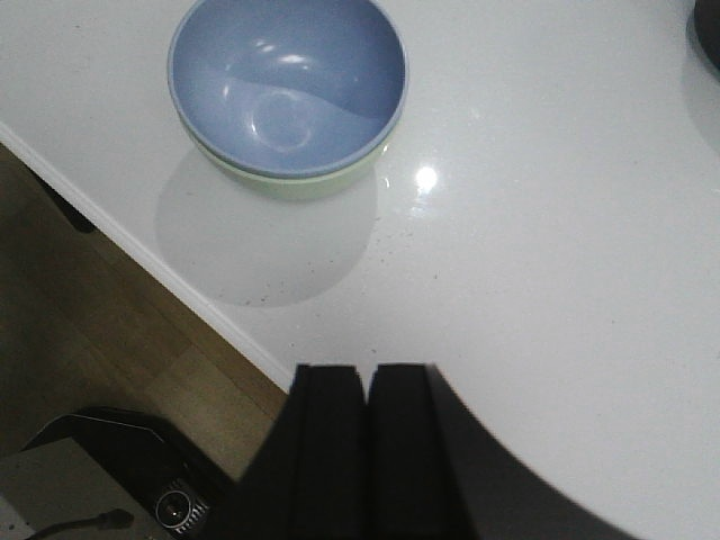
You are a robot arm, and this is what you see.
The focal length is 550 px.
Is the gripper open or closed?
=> Nearly closed, with a narrow gap
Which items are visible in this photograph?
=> A blue bowl, a pale green bowl, a white table, dark gripper fingers, a brown floor, some black and grey equipment, and part of a dark object at the upper right edge are visible.
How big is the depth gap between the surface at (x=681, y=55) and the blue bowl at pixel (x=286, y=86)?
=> 6.1 cm
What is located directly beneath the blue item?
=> A pale green bowl is directly beneath the blue bowl.
